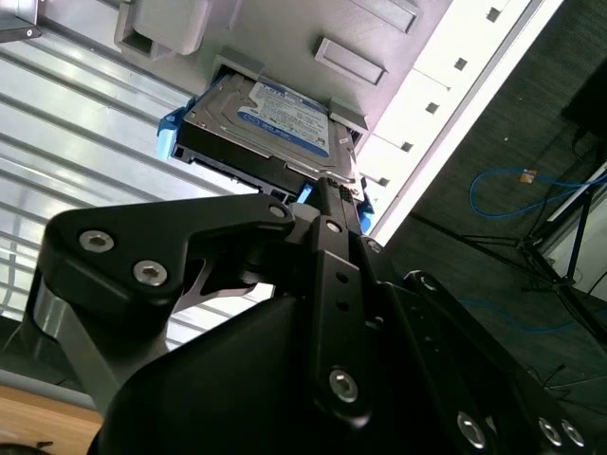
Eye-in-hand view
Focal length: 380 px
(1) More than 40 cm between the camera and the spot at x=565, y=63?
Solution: yes
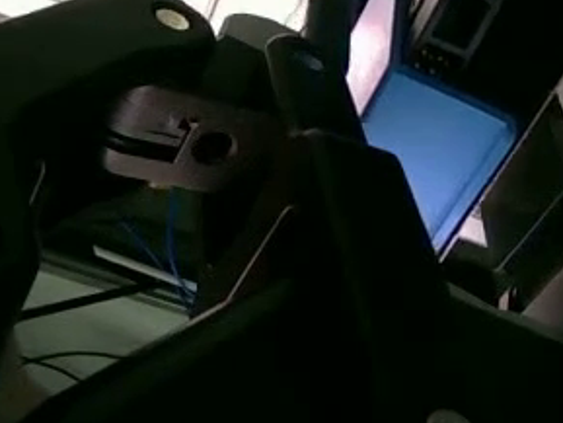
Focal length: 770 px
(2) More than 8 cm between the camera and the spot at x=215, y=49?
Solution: yes
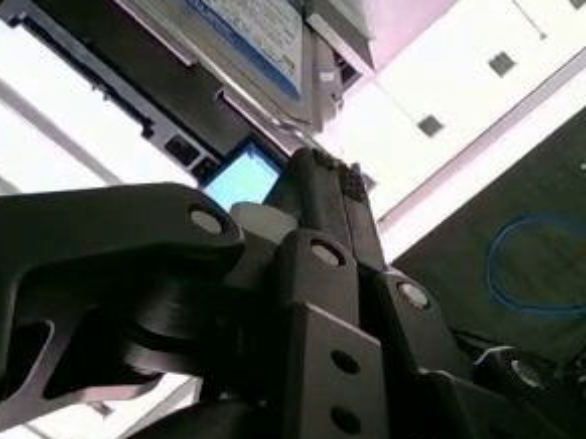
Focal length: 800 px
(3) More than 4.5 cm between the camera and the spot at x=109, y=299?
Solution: yes
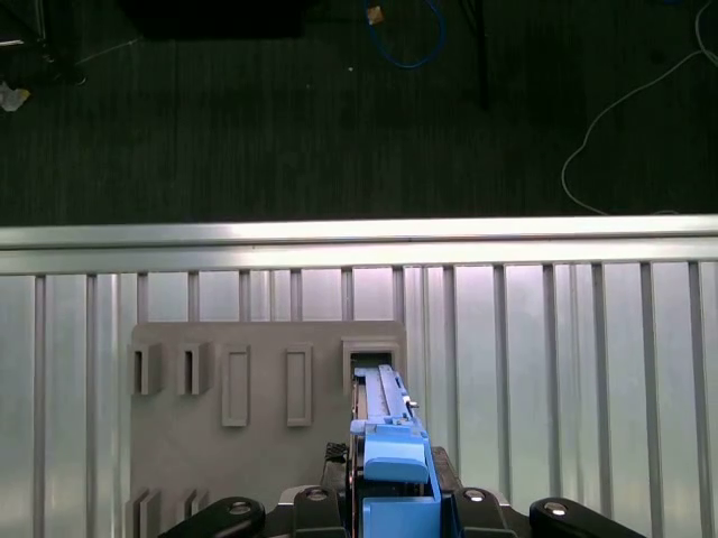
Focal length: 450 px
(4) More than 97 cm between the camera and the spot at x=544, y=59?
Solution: yes
